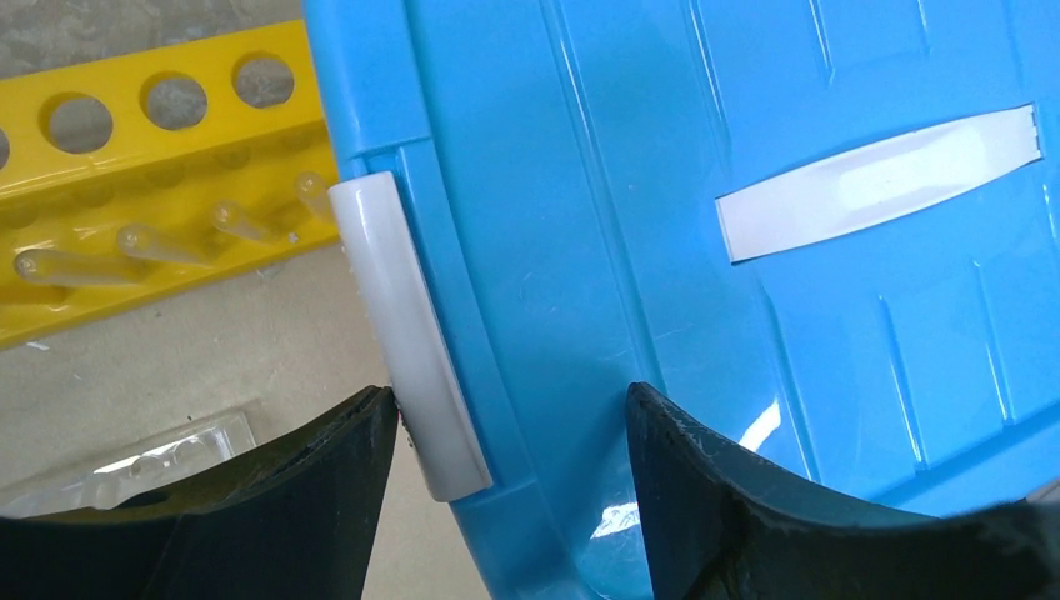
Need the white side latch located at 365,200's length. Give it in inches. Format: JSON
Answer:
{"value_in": 3.1}
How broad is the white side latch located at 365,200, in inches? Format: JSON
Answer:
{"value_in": 0.5}
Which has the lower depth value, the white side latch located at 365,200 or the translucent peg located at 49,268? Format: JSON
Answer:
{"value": "white side latch"}
